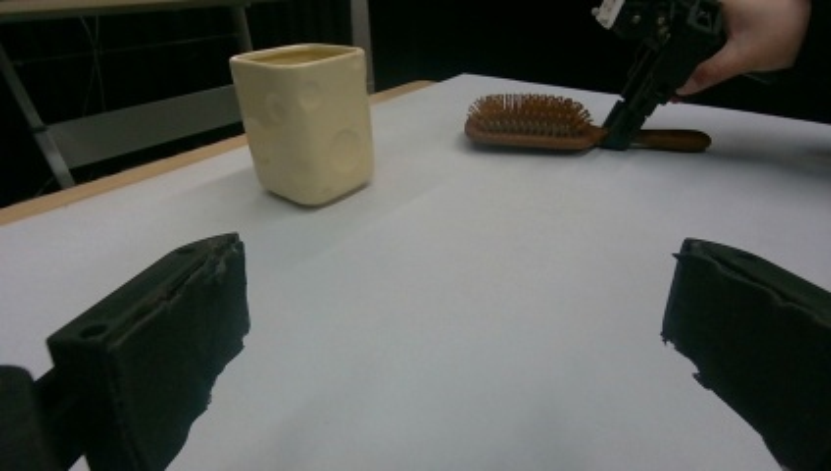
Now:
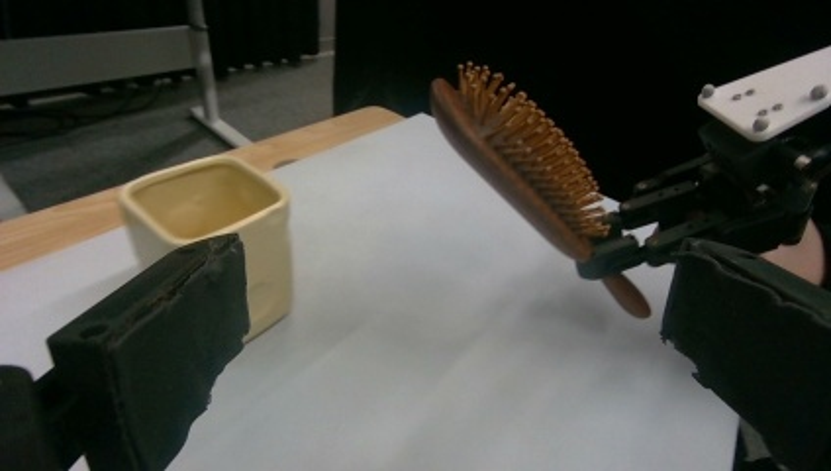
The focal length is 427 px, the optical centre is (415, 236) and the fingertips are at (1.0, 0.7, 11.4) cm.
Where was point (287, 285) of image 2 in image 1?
[368, 148]
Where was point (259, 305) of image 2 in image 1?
[345, 156]
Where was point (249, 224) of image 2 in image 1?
[336, 60]
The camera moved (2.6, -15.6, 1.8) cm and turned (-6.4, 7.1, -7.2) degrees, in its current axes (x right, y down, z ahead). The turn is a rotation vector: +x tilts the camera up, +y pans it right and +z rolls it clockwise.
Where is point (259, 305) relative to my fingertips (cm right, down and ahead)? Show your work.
Match in image 1: (345, 156)
Lens distortion: small
With the camera's turn undone = (345, 156) rotated by (6.4, -7.1, 7.2) degrees = (301, 90)
Shift in y = 90 - 305 = -215 px
Pixels from centre = 90 - 236 = -146 px
Depth = (focal length · move down - pixels from centre · move ahead) / shift = (427 · (-15.6) - (-146) · 1.8) / (-215) = (-6661.2 - (-262.8)) / (-215) = -6398.4 / (-215) = 29.8 cm
Right of the camera = (x - centre x) · depth / focal length = (259 - 415) · 29.8 / 427 = -10.9 cm
Down from the camera = (y - centre y) · depth / focal length = (305 - 236) · 29.8 / 427 = 4.8 cm
Offset = (right, down, depth) - fingertips = (-10.9, 4.8, 29.8) - (1.0, 0.7, 11.4) = (-11.9, 4.1, 18.4) cm
Would closing now pinch that exact spot? no
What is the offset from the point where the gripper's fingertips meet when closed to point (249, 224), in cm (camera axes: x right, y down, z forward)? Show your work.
Match in image 1: (336, 60)
Lens distortion: small
With the camera's turn undone = (336, 60) rotated by (6.4, -7.1, 7.2) degrees = (302, -18)
Shift in y = -18 - 224 = -242 px
Pixels from centre = -18 - 236 = -254 px
Depth = (focal length · move down - pixels from centre · move ahead) / shift = (427 · (-15.6) - (-254) · 1.8) / (-242) = (-6661.2 - (-457.2)) / (-242) = -6204 / (-242) = 25.6 cm
Right of the camera = (x - centre x) · depth / focal length = (249 - 415) · 25.6 / 427 = -10.0 cm
Down from the camera = (y - centre y) · depth / focal length = (224 - 236) · 25.6 / 427 = -0.7 cm
Offset = (right, down, depth) - fingertips = (-10.0, -0.7, 25.6) - (1.0, 0.7, 11.4) = (-11.0, -1.4, 14.2) cm
Would closing now pinch that exact spot? no
